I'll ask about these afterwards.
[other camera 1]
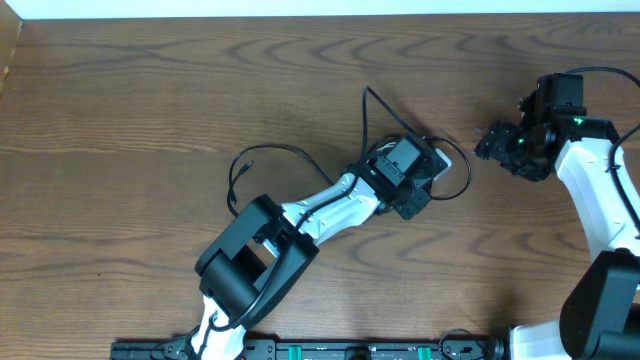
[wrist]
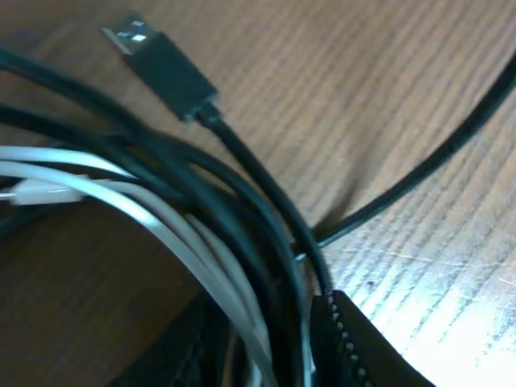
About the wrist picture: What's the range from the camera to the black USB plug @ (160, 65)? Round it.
Approx. 0.12m
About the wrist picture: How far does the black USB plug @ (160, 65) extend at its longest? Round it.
Approx. 0.04m
